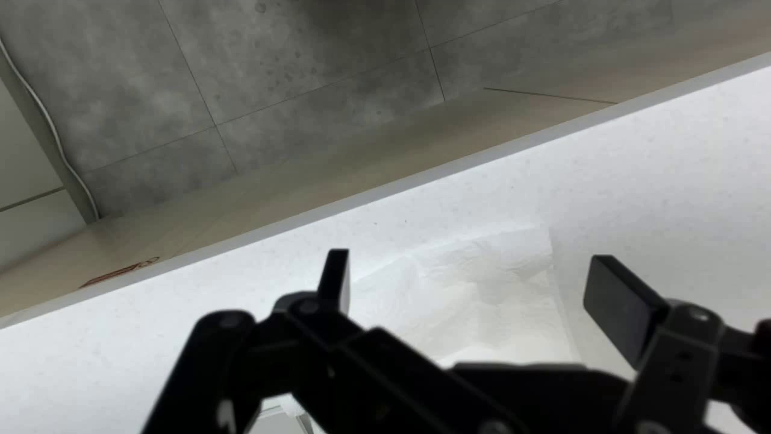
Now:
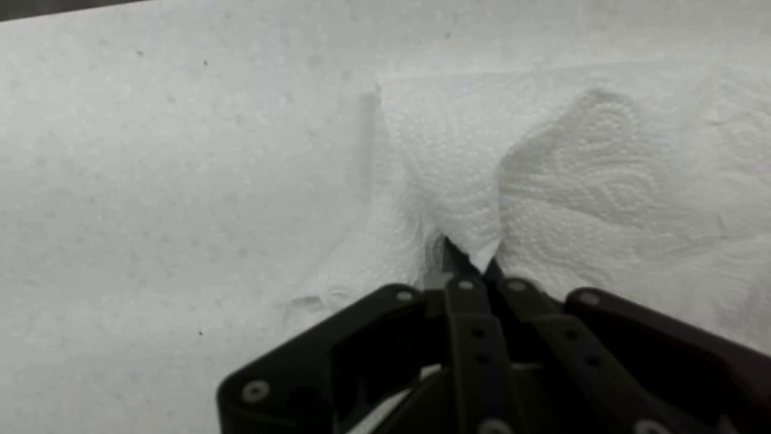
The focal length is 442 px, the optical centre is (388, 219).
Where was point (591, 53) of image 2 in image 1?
[580, 178]
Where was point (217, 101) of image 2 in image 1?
[416, 232]
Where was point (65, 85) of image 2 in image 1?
[345, 240]
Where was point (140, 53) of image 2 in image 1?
[378, 220]
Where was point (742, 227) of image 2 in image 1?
[662, 236]
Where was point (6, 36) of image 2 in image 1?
[317, 226]
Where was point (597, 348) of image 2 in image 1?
on the gripper
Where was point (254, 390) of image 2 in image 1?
on the gripper
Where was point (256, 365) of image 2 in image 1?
on the gripper
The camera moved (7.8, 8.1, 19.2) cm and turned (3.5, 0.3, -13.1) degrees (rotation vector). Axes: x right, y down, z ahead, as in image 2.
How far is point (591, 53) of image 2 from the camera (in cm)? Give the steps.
Match in image 1: (580, 178)
Lens distortion: small
Corrected for the turn = (580, 178) rotated by (-3.5, -0.3, 13.1) degrees = (578, 249)
Shift in y = 249 - 53 = 196 px
Pixels from centre = 249 - 219 = 30 px
Depth = (focal length * move down - pixels from centre * move ahead) / shift = (442 * 8.1 - 30 * 19.2) / 196 = (3580.2 - 576) / 196 = 3004.2 / 196 = 15.3 cm
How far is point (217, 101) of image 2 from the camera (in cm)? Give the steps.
Match in image 1: (416, 232)
Lens distortion: small
Corrected for the turn = (416, 232) rotated by (-3.5, -0.3, 13.1) degrees = (407, 265)
Shift in x = 407 - 217 = 190 px
Pixels from centre = 407 - 388 = 19 px
Depth = (focal length * move right - pixels from centre * move ahead) / shift = (442 * 7.8 - 19 * 19.2) / 190 = (3447.6 - 364.8) / 190 = 3082.8 / 190 = 16.2 cm
